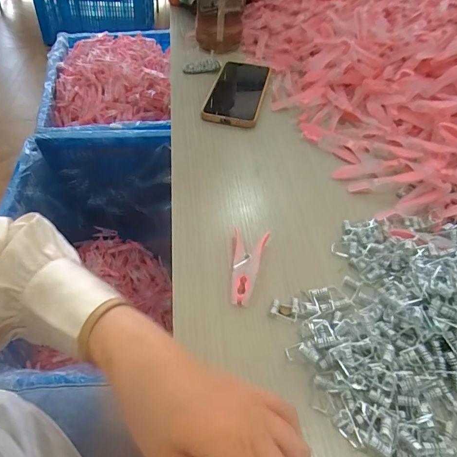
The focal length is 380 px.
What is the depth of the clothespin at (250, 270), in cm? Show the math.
Edges: (240, 234), (231, 302)
Physical size ≈ 6.2 cm
Size in pixels = sqrt((240 - 231)^2 + (302 - 234)^2) = 69 px
Depth = focal length * physical size / size in pixels = 380 * 6.2 / 69 = 34.1 cm
